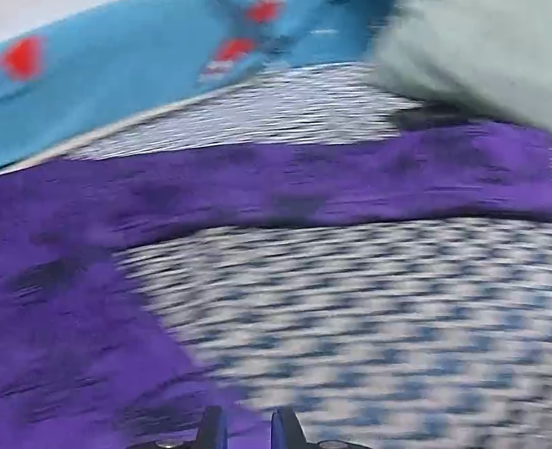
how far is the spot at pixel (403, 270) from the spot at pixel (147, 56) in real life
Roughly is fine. 19 inches
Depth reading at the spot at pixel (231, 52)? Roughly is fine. 27 inches
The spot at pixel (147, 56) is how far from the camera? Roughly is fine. 26 inches
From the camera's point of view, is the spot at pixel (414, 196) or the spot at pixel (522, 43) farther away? the spot at pixel (522, 43)
